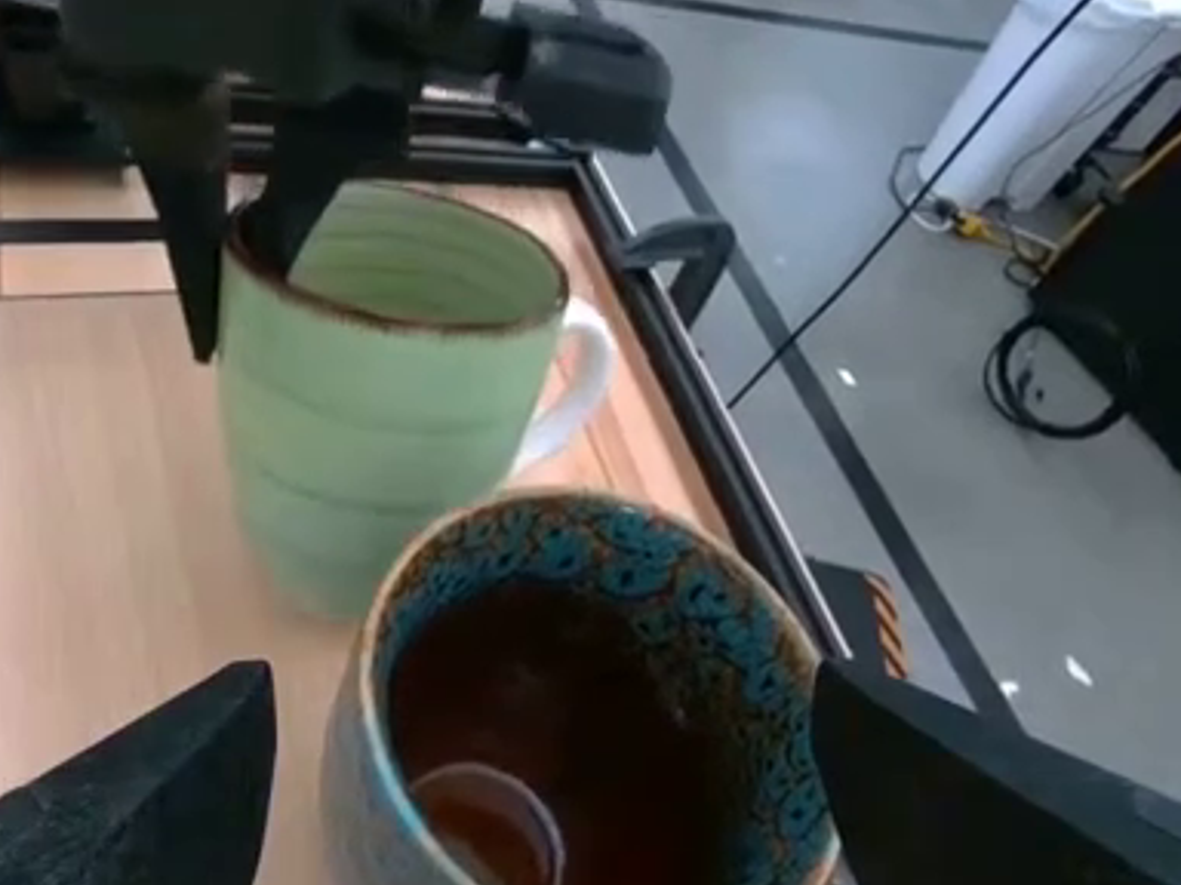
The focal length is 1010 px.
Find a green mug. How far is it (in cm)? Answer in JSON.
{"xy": [395, 382], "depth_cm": 24.3}
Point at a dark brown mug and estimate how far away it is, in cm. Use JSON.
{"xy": [561, 748], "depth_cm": 27.1}
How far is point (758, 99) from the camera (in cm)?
271.4
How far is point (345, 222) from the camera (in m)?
0.287
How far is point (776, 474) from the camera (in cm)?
187.5
